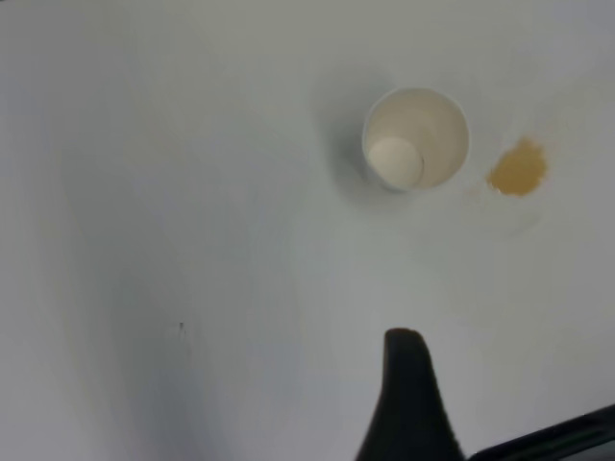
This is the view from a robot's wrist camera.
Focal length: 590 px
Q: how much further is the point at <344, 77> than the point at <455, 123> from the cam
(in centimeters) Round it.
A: 9
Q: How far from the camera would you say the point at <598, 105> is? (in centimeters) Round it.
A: 62
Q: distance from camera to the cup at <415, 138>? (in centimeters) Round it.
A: 59
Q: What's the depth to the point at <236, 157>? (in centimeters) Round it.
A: 60
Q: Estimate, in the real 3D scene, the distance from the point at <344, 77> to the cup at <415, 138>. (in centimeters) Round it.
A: 10
